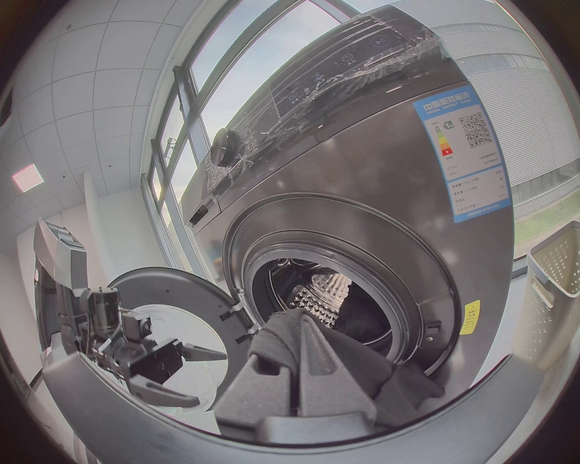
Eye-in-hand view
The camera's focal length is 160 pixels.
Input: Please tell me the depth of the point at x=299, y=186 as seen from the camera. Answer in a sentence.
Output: The camera depth at the point at x=299, y=186 is 6.7 inches.
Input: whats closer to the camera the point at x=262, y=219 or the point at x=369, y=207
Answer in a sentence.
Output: Looking at the point at x=262, y=219 and the point at x=369, y=207, the camera sits closer to the point at x=369, y=207.
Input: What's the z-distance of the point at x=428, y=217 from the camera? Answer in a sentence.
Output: From the viewpoint of this photo, the point at x=428, y=217 is 4.3 inches away.
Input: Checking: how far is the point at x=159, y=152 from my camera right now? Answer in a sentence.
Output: The image puts the point at x=159, y=152 at a depth of 77.6 inches.
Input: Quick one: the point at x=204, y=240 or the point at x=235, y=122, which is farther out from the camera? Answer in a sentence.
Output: For the point at x=235, y=122 versus the point at x=204, y=240, the deeper object is the point at x=204, y=240.
